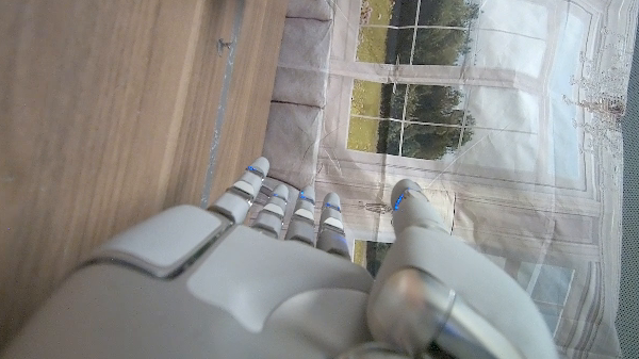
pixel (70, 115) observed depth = 10 cm
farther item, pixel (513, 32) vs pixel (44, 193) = pixel (513, 32)
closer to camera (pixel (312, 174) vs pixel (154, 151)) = pixel (154, 151)
